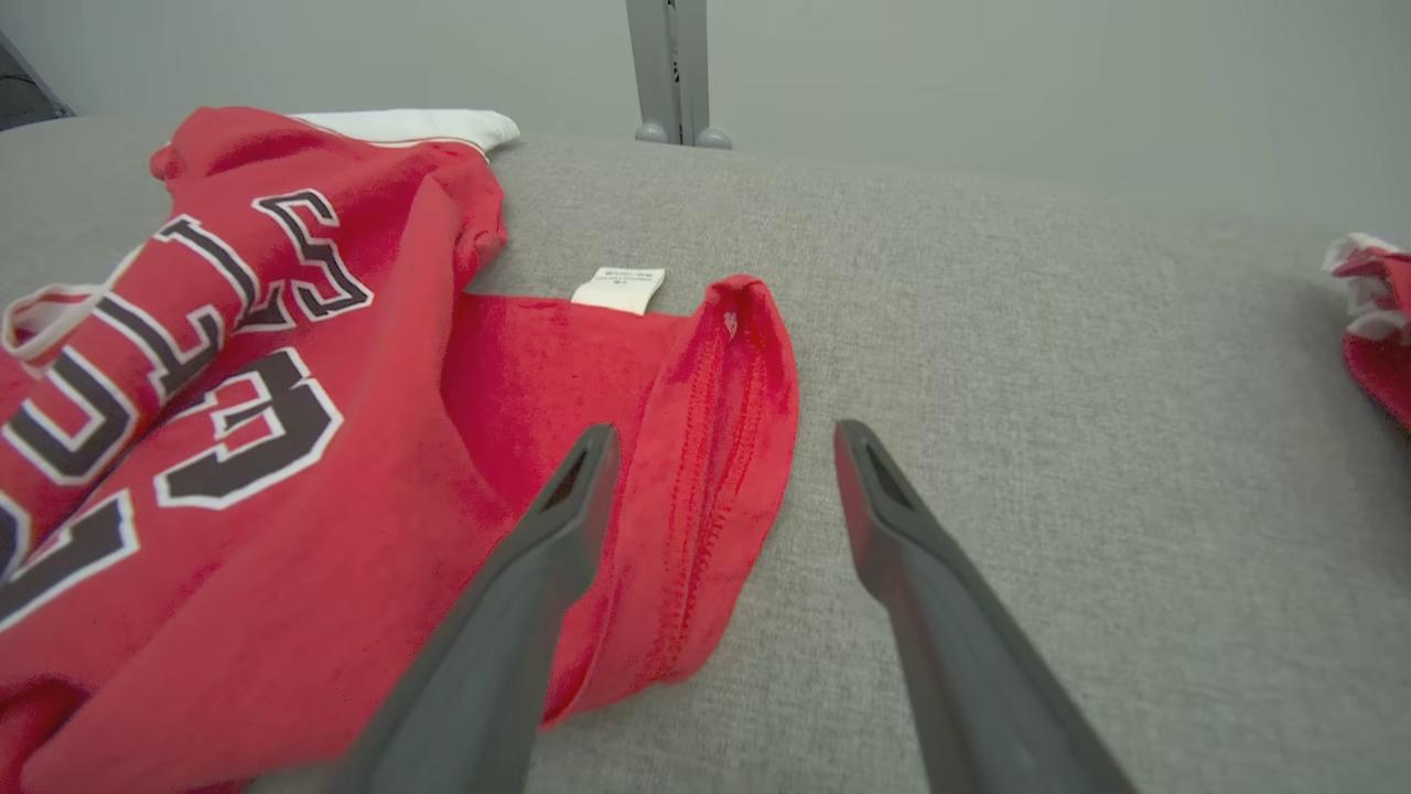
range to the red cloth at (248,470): 5.2 inches
